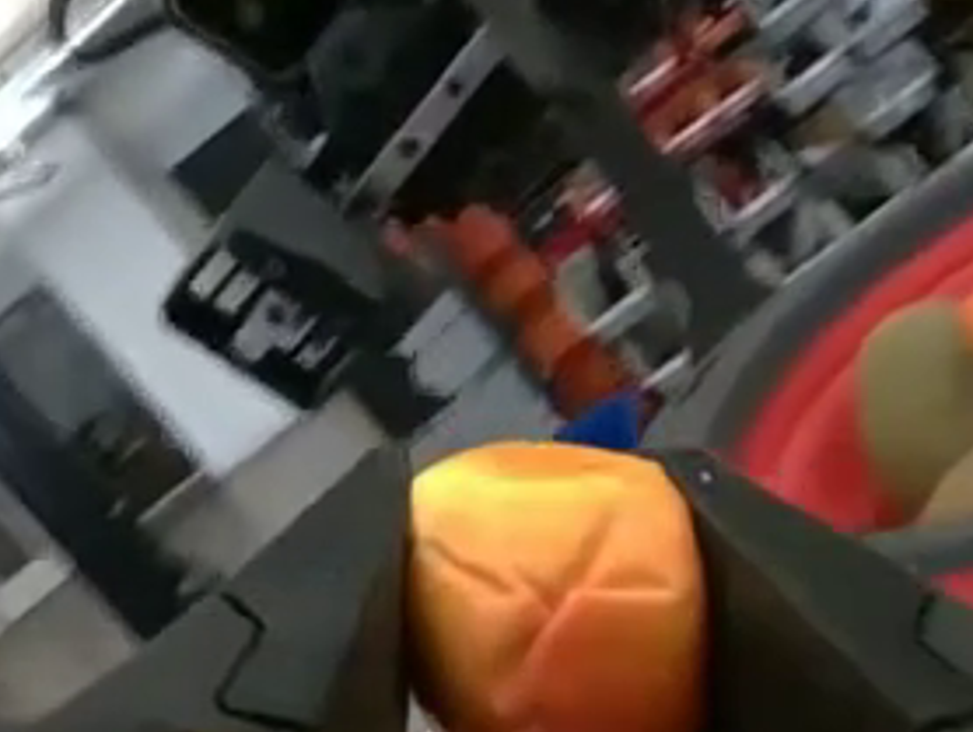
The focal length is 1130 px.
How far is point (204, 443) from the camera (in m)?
5.122
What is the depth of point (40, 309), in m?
5.094
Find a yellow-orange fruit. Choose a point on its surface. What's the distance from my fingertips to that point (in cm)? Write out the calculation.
Where the fingertips would meet: pixel (527, 491), depth ≈ 10.9 cm
Yellow-orange fruit: pixel (558, 611), depth ≈ 8.3 cm
Forward = object depth − fingertip depth = 8.3 − 10.9 = -2.6 cm
Right of the fingertips ≈ 0.0 cm
Down from the fingertips ≈ 0.4 cm
Total distance = √(forward² + right² + down²) = √((-2.6)² + 0.0² + 0.4²) = 2.6 cm
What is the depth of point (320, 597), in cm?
7.3
